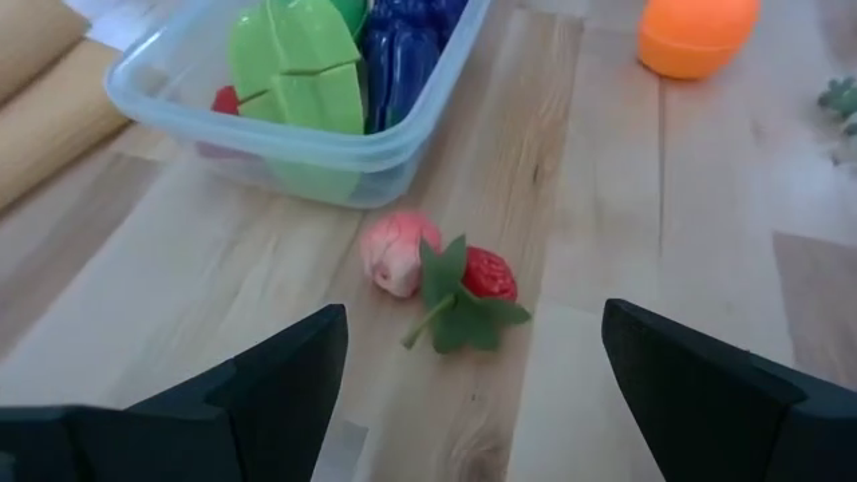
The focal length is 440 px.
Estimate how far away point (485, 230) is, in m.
0.178
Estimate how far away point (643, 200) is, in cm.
18.5
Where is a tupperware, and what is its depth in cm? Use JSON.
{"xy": [165, 79], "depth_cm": 16.6}
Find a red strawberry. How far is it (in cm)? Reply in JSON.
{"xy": [489, 279], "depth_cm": 13.4}
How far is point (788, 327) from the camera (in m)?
0.152
